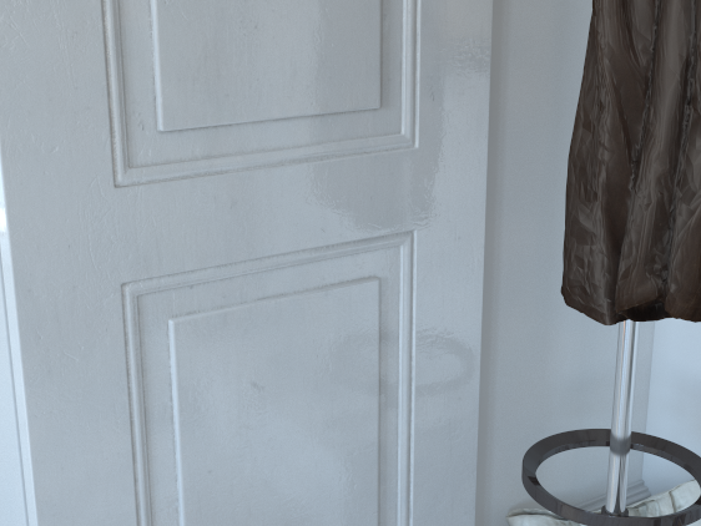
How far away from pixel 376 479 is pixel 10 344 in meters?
0.57

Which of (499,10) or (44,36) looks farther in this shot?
(499,10)

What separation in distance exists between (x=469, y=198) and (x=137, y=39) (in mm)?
530

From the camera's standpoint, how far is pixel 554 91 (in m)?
1.68

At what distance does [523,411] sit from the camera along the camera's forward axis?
1820 mm

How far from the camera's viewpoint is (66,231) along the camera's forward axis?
47.9 inches

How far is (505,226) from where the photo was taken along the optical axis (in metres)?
1.70

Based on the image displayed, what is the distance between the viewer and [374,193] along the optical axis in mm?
1437

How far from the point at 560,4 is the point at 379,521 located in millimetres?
809

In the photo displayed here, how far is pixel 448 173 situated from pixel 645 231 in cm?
35

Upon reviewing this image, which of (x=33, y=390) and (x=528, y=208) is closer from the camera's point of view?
(x=33, y=390)

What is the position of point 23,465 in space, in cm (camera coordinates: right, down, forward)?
(-38, 24, 129)

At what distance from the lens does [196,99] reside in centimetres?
126

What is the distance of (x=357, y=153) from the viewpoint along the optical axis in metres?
1.41

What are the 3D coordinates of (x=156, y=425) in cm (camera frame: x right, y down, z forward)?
(-24, 20, 135)

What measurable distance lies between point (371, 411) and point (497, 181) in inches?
16.0

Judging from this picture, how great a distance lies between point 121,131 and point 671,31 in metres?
0.61

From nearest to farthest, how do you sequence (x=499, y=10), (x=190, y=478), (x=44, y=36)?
(x=44, y=36), (x=190, y=478), (x=499, y=10)

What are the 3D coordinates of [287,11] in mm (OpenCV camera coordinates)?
(-74, -295, 1302)

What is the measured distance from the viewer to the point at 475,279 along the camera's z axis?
1.57m

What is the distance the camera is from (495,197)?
5.48ft

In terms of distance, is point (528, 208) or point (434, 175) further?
point (528, 208)

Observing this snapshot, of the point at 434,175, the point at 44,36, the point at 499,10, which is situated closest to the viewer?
the point at 44,36
